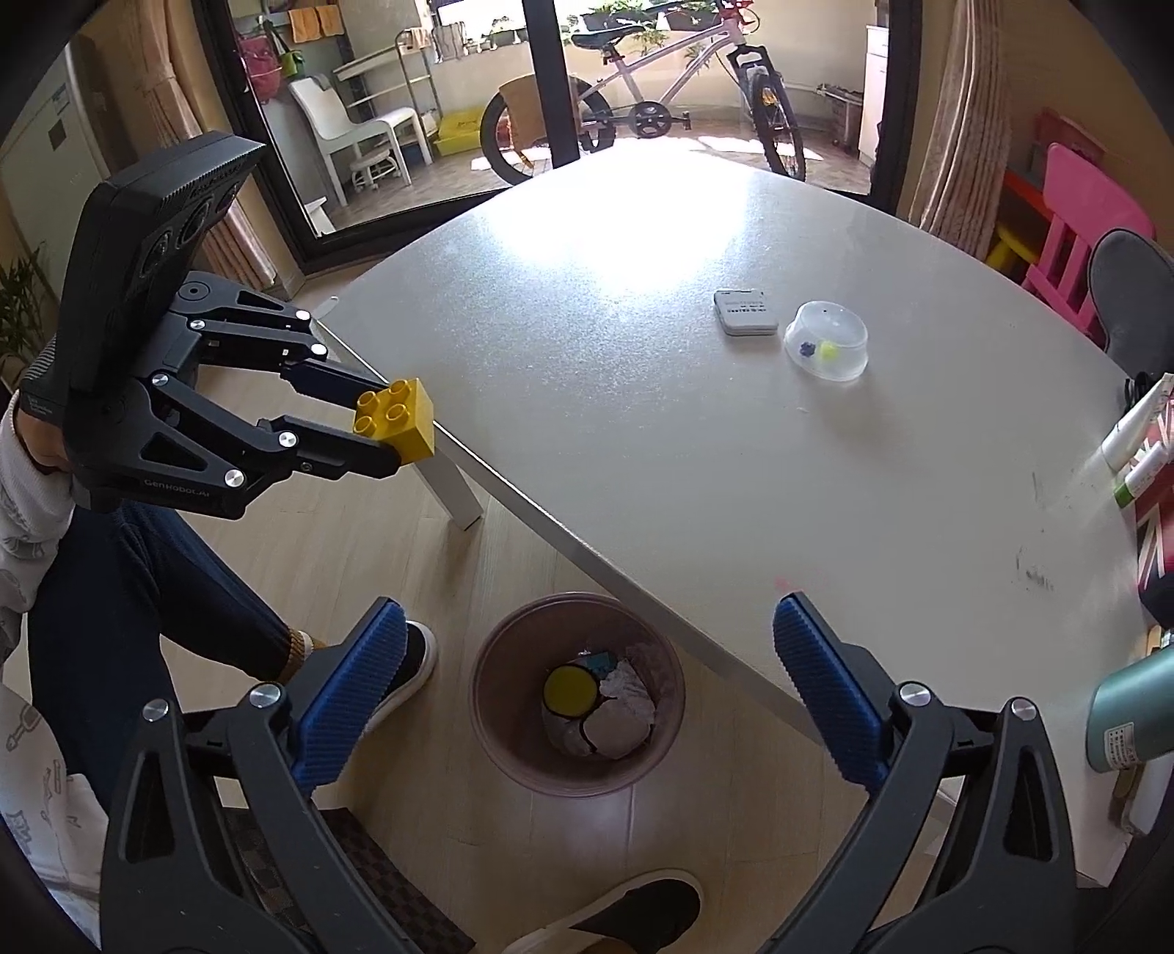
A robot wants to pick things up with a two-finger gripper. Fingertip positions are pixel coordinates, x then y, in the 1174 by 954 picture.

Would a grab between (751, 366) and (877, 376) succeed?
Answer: No

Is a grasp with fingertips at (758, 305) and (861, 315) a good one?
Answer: No

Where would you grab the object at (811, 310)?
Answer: [[771, 355], [883, 353]]

